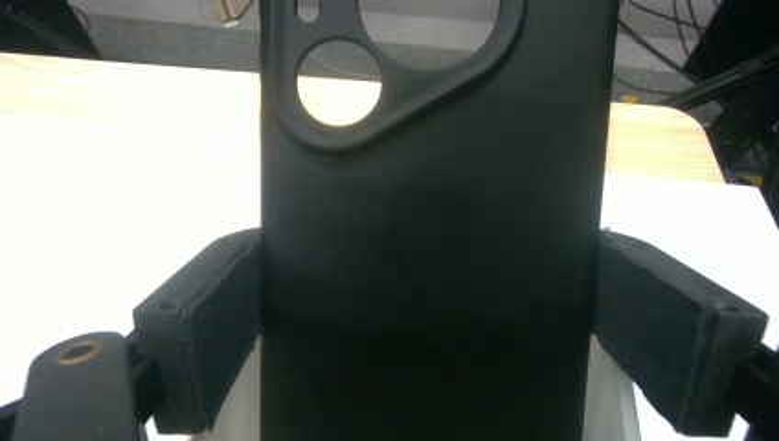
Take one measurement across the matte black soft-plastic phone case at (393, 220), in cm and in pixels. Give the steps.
Actual size ≈ 7.0 cm
Endpoints: (263, 220), (598, 220)
Apparent size = 598 − 263 = 335 px
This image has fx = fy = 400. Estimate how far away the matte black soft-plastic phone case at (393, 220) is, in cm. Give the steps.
Depth = focal length × actual size / apparent size = 400 × 7.0 / 335 = 8.4 cm
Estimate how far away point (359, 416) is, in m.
0.086
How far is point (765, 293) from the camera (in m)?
0.211
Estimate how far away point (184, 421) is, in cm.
6.6
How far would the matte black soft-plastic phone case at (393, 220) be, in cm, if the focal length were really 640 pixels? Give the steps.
Depth = focal length × actual size / apparent size = 640 × 7.0 / 335 = 13.4 cm
